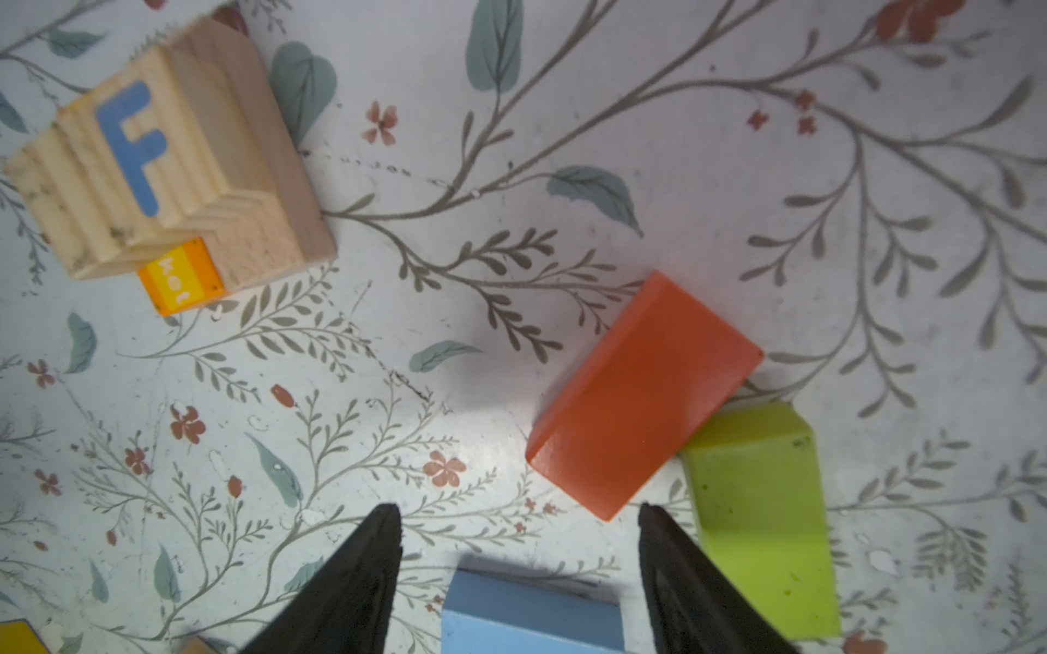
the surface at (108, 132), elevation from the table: 2.9 centimetres
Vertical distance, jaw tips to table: 2.7 centimetres
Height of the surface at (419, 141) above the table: 0.0 centimetres
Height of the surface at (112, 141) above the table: 2.9 centimetres
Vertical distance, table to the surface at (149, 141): 2.9 centimetres
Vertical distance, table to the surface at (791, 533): 1.6 centimetres
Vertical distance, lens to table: 10.3 centimetres
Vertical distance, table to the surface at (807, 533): 1.6 centimetres
